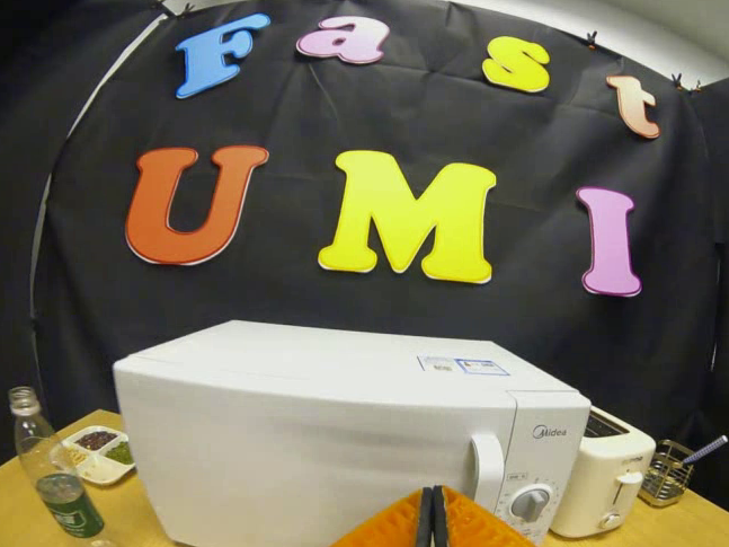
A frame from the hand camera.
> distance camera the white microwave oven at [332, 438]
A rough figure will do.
0.22m
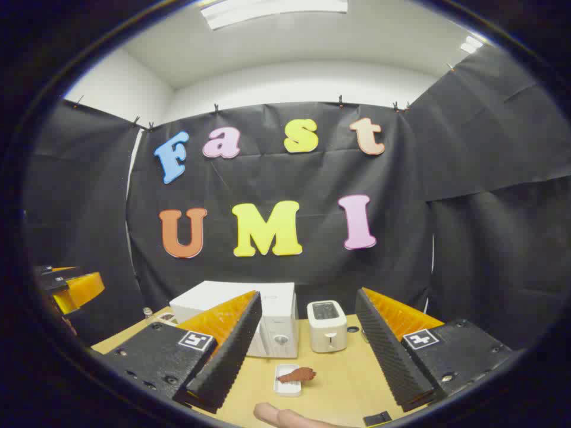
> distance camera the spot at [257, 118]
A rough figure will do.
1.04m
